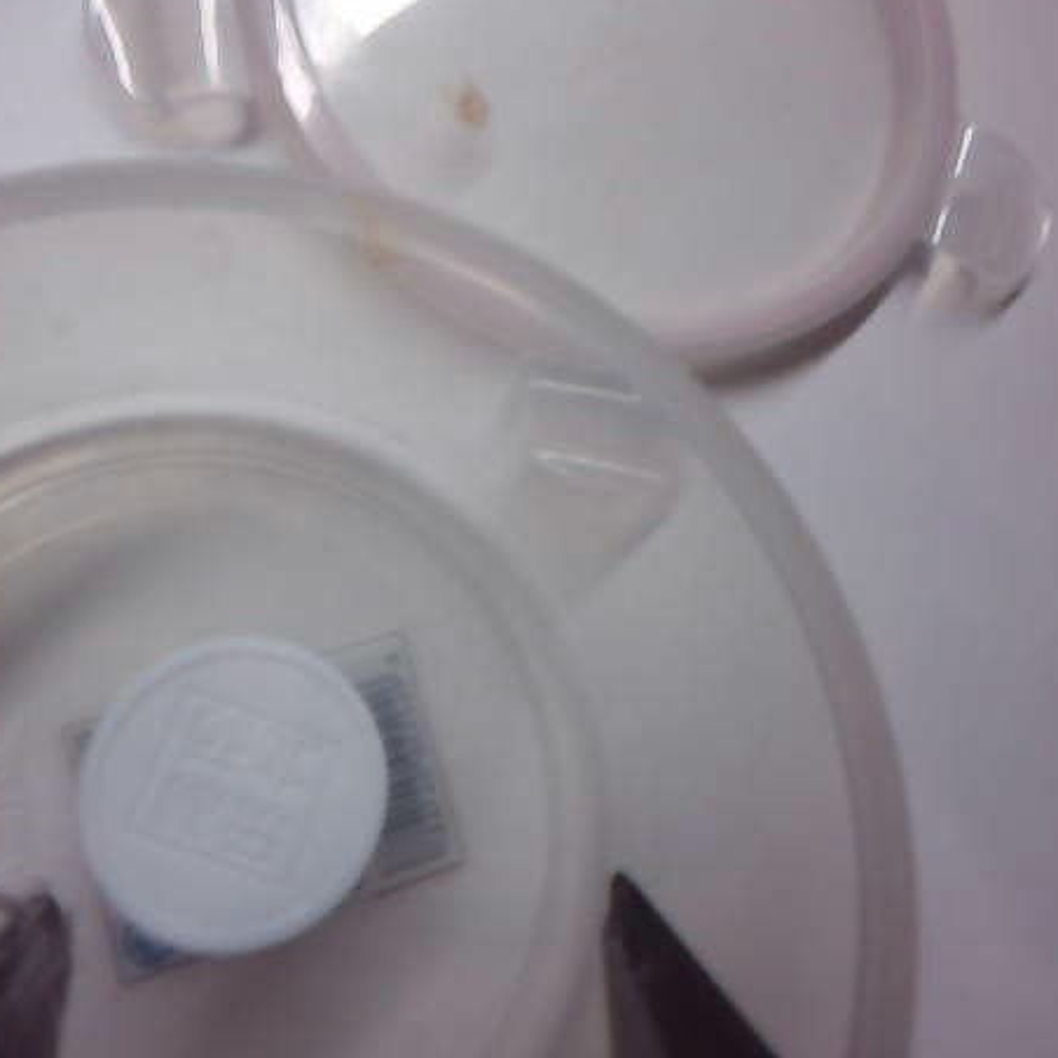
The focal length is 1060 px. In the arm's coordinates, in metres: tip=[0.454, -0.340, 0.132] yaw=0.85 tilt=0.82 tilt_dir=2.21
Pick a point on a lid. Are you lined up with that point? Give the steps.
Lid: at (710, 122)
Where the gripper would land if lowered vertically: (311, 910)
Error right in the image ≈ 0.083 m
Error up in the image ≈ 0.151 m
Image right, in the arm's axes = (cos(yaw), sin(yaw)) = (cos(0.85), sin(0.85)) = (0.660, 0.751)
Image up, in the arm's axes = (-sin(yaw), cos(yaw)) = (-0.751, 0.660)
Move = error right × image right + error up × image up = 0.083 × (0.660, 0.751) + 0.151 × (-0.751, 0.660) = (-0.059, 0.162) m
Goal = tip + move = (0.454, -0.340) + (-0.059, 0.162) = (0.395, -0.178) m
Length of the move = √((-0.059)² + 0.162²) = 0.172 m
Lined up (within 0.02 m)? 0.172 ≥ 0.02, so no
